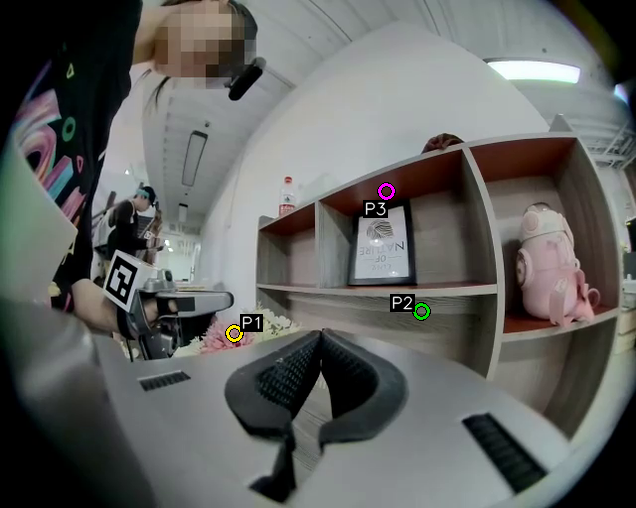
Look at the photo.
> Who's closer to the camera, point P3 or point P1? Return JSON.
{"answer": "point P1"}
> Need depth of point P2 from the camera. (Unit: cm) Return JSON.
{"answer_cm": 29.4}
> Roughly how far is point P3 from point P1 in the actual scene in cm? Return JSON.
{"answer_cm": 39.1}
